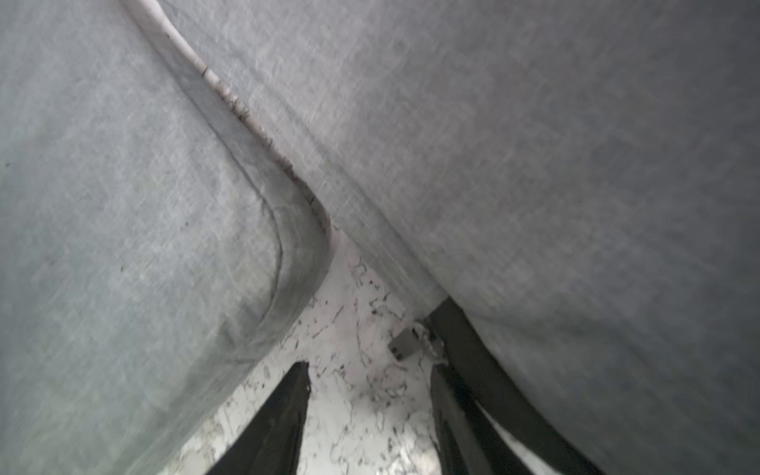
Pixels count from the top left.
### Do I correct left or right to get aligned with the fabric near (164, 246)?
left

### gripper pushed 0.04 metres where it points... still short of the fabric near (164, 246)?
no

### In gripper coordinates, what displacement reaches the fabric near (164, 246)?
left: 0.079 metres, up: 0.040 metres, forward: 0.024 metres

